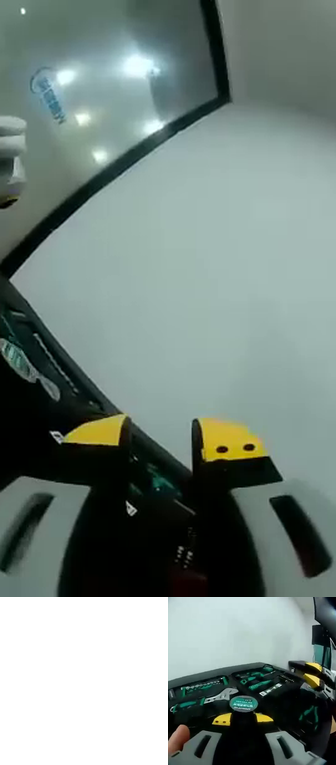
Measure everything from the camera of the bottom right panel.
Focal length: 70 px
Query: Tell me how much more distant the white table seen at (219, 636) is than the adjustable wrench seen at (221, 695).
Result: Estimated 23.2 cm.
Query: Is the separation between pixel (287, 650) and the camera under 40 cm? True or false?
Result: False
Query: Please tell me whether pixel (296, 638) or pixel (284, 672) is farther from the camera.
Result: Pixel (296, 638) lies farther out.
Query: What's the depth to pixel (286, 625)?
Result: About 74.2 cm.
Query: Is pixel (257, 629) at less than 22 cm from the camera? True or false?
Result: False
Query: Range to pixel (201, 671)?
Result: That's 43.0 cm.
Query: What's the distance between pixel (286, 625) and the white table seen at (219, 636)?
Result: Approximately 91.6 cm.
